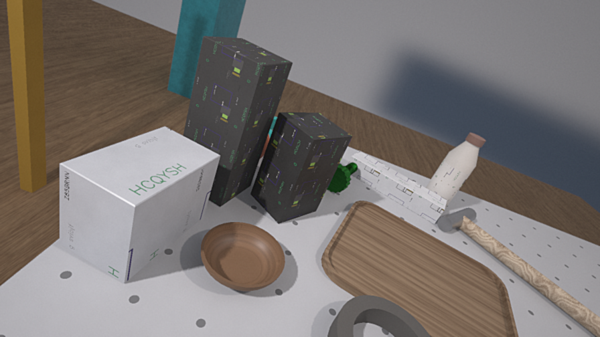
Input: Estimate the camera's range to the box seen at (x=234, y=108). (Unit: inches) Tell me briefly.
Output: The camera is 13.9 inches from the box seen at (x=234, y=108).
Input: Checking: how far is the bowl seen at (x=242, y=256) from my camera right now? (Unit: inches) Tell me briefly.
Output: 13.8 inches.
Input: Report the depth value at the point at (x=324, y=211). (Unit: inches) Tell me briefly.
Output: It's 19.2 inches away.
